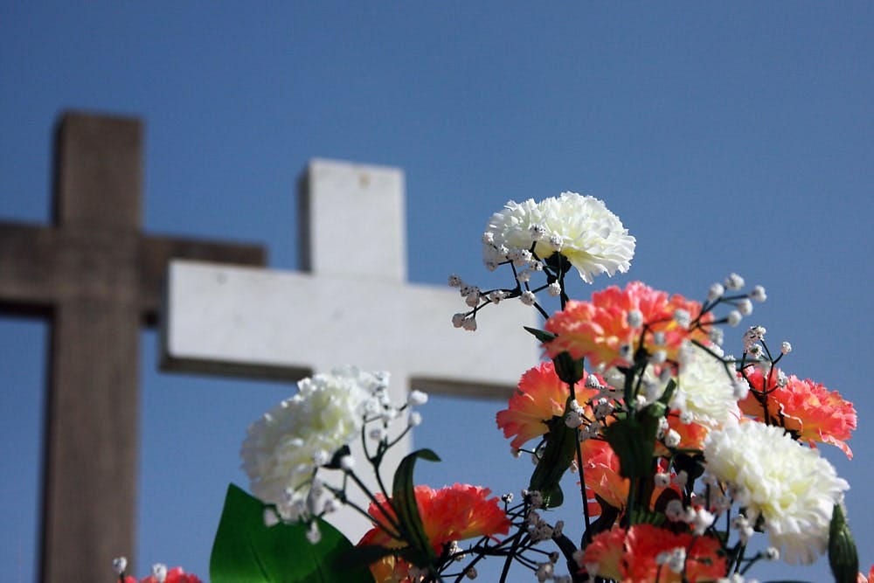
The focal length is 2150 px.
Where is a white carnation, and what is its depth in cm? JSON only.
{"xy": [305, 433], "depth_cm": 88.4}
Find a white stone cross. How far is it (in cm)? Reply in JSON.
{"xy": [343, 307], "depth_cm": 307.7}
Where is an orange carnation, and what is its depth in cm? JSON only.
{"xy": [615, 329], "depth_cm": 89.1}
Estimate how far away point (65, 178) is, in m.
3.354
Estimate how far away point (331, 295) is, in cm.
308.8
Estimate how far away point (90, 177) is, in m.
3.363
